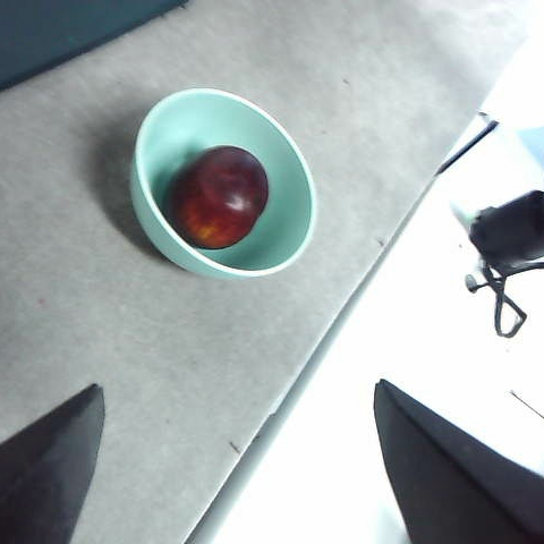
the bowl @ (167, 124) sideways correction (m; positive means right) ... -0.046
Image vertical correction to aim the jaws at the bowl @ (167, 124) ... up
fingertip plane to the bowl @ (167, 124) (m) ... 0.221
